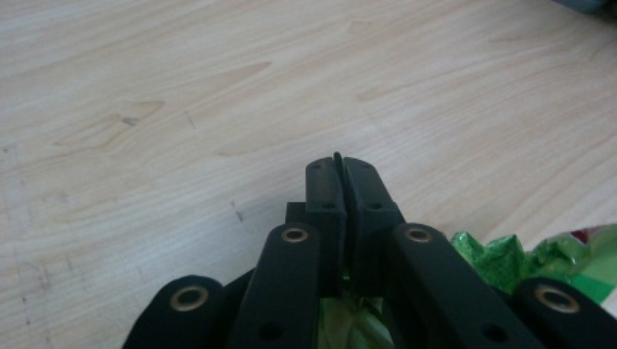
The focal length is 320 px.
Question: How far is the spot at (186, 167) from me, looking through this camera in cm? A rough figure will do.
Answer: 17

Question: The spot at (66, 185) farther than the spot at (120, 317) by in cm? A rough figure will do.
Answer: 3

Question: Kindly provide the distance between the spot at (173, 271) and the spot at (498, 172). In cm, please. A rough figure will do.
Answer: 18

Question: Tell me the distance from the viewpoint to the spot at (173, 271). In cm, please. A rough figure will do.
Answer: 15

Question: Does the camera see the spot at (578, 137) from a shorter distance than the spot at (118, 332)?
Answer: No

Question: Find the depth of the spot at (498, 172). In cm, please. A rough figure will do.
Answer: 18

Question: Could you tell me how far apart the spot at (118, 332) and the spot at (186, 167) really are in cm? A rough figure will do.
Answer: 8

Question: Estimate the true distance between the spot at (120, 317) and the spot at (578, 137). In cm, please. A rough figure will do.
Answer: 27

